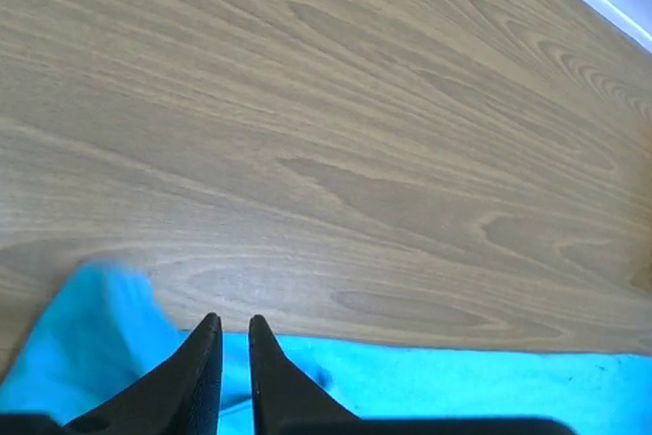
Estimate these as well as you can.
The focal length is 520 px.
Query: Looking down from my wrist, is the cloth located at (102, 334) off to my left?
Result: yes
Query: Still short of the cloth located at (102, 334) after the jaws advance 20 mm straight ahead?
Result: yes
